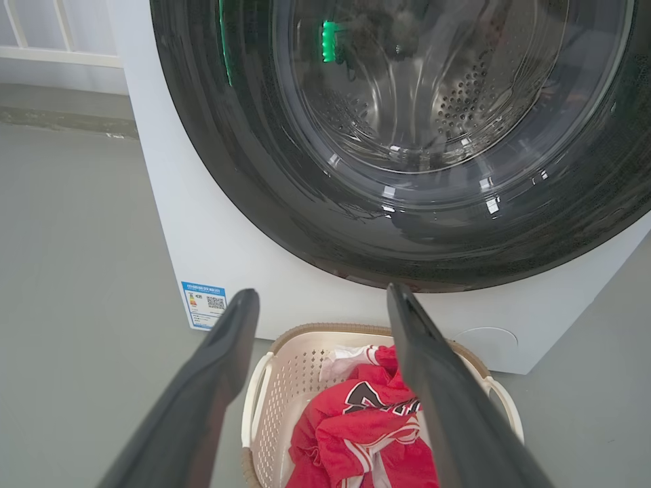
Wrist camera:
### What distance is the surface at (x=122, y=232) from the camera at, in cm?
69.5 cm

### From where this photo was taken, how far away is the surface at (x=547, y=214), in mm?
316 mm

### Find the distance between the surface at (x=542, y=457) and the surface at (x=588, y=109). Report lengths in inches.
17.8 in

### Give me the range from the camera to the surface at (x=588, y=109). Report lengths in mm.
264 mm

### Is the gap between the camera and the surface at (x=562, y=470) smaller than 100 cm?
yes

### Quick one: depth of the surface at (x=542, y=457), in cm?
44.3 cm

